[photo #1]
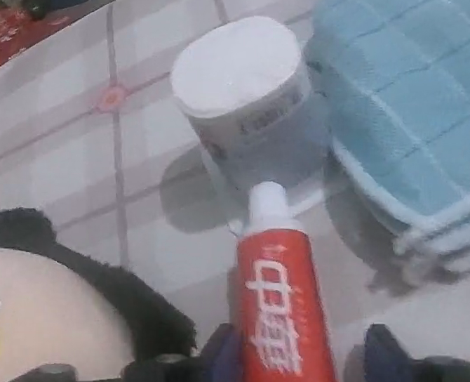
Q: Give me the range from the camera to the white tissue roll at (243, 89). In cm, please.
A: 17.9
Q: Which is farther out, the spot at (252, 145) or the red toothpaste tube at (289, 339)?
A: spot at (252, 145)
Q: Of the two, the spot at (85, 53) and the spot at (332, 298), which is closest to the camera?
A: spot at (332, 298)
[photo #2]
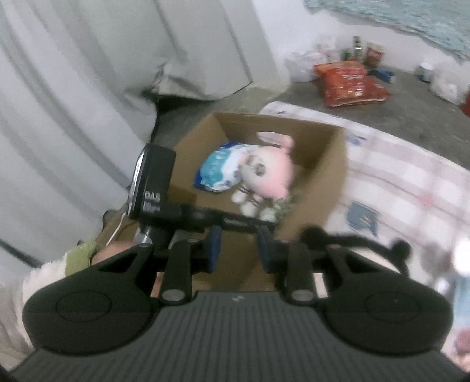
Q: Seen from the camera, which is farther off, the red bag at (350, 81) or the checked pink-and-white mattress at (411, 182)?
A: red bag
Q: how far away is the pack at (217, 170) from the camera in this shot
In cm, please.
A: 42.6
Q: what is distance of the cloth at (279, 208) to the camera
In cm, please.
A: 34.0
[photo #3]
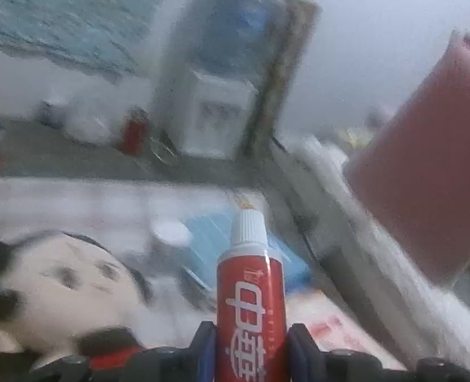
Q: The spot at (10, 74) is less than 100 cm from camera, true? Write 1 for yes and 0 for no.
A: 0
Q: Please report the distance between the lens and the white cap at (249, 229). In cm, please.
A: 16.0
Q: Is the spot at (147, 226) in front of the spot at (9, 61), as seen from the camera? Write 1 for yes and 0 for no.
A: 1
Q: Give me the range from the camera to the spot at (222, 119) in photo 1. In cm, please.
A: 18.1
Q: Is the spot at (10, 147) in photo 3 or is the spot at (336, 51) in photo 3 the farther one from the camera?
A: spot at (336, 51) in photo 3
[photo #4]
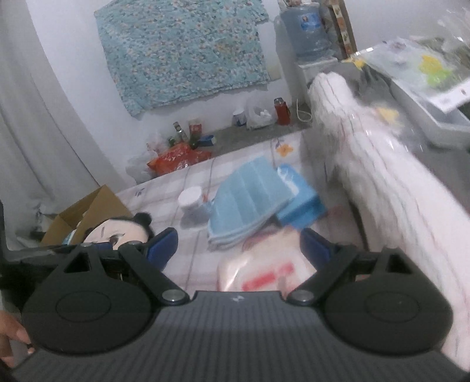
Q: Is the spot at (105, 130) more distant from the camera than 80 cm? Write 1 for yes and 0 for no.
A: 1
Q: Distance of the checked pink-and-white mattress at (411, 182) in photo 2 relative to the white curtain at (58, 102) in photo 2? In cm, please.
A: 140.7
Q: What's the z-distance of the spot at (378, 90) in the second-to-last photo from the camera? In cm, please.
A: 227.7
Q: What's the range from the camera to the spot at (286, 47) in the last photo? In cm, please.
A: 139.2
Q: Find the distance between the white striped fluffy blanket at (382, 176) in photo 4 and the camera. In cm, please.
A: 17.0
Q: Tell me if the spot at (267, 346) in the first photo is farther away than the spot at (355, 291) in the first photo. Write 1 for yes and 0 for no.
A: 0
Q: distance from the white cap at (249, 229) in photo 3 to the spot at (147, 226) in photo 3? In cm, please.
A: 46.9
